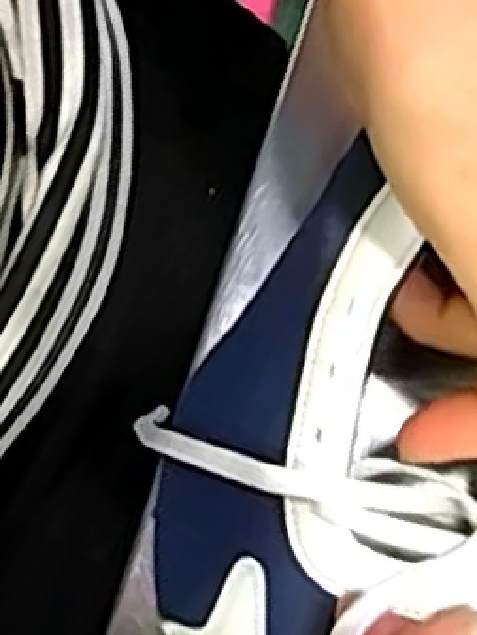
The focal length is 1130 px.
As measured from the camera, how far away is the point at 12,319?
1.267ft

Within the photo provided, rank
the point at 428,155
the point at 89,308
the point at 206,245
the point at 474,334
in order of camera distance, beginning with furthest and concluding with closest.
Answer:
the point at 206,245 > the point at 89,308 > the point at 474,334 > the point at 428,155

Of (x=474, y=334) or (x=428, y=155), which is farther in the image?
(x=474, y=334)

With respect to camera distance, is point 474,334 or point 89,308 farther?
point 89,308

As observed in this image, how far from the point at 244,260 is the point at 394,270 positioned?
3.56 inches

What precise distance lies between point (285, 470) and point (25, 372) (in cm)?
13.8

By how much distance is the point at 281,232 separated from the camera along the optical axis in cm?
34.4

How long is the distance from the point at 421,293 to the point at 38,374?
165 millimetres

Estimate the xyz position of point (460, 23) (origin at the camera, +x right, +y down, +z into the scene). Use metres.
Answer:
(0.047, -0.062, 0.233)

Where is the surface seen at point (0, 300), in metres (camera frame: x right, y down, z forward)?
(-0.077, -0.006, 0.383)

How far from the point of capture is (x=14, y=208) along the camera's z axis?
1.253 feet

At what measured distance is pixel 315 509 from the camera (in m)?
0.286

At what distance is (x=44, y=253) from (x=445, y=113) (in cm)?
19.4

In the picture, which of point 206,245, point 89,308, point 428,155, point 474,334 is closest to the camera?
point 428,155

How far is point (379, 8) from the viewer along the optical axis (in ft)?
0.768

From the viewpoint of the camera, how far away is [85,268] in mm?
402

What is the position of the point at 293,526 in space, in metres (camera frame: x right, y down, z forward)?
(0.014, 0.053, 0.289)

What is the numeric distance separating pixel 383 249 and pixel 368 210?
0.039 ft

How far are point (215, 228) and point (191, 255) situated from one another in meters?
0.015

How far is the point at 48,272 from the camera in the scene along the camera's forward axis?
391mm

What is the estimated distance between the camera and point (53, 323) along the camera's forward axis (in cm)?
39.6

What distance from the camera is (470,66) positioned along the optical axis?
0.230 m
